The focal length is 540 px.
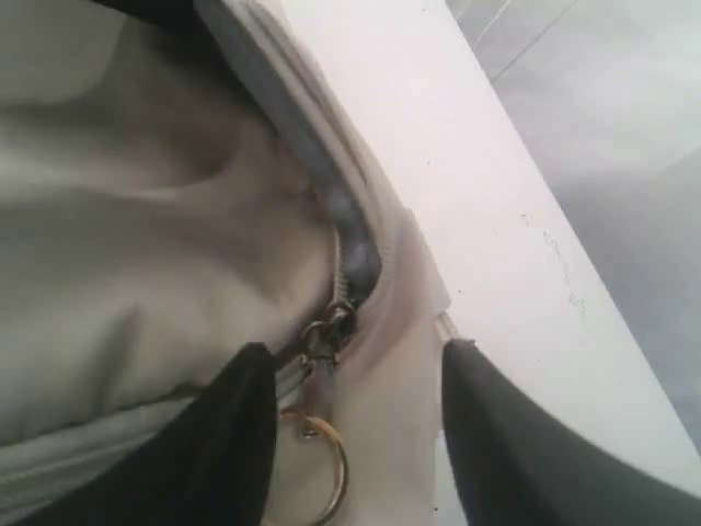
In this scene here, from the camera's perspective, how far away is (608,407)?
0.39m

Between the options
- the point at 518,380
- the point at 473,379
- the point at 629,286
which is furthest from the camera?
the point at 629,286

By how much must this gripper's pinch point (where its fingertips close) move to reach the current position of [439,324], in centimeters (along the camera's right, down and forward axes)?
(6.0, 2.5, 24.9)

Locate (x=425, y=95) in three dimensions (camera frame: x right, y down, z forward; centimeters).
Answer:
(6.3, -12.0, 45.1)

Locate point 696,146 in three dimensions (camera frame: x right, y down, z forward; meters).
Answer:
(0.256, -0.069, 0.402)

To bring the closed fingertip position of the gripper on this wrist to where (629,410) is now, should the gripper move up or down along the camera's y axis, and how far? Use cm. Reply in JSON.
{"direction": "down", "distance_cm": 9.1}

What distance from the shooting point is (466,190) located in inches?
16.77

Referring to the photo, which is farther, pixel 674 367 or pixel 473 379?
pixel 674 367

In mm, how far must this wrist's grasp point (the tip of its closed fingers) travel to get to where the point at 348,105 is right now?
326

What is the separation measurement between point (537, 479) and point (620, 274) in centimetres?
46.8

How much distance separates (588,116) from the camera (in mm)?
476

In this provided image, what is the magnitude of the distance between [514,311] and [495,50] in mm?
293

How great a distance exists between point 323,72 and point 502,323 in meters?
0.23

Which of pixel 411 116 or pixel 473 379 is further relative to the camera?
pixel 411 116

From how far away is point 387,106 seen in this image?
431mm

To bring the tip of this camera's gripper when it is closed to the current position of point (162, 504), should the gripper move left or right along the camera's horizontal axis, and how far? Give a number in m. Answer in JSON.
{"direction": "left", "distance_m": 0.024}

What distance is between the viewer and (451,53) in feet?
1.58

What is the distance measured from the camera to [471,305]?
0.39 m

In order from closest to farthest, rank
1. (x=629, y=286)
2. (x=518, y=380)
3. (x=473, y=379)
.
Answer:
(x=473, y=379) → (x=518, y=380) → (x=629, y=286)

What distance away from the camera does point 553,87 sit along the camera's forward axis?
0.50 m

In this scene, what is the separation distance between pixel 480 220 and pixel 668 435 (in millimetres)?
208

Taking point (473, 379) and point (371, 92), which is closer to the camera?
point (473, 379)

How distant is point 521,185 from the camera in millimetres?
451

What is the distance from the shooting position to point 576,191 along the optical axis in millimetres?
501

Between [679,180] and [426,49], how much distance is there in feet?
0.75

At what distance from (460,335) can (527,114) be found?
10.56 inches

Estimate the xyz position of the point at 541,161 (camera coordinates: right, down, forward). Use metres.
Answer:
(0.187, -0.076, 0.528)
